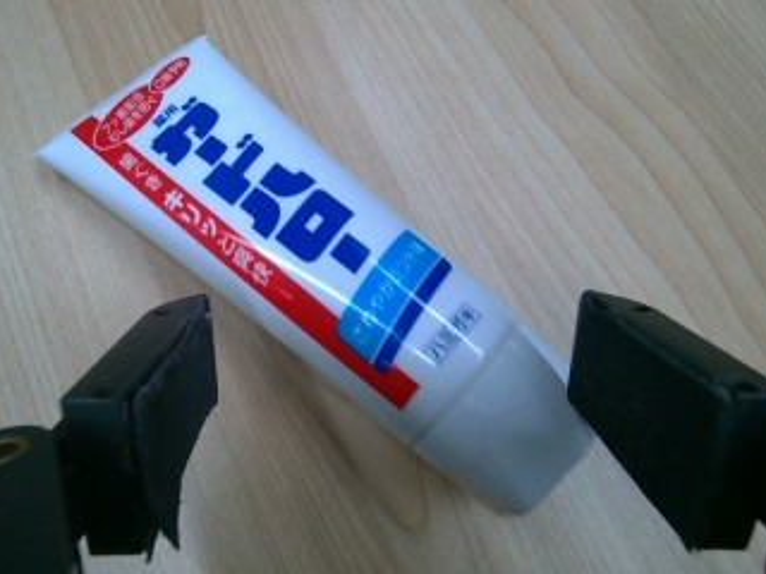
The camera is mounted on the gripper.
The z-distance from the camera to the tube at (309, 252) is 0.116m.
To fit around the tube at (309, 252), the fingers should spread 0.039m.
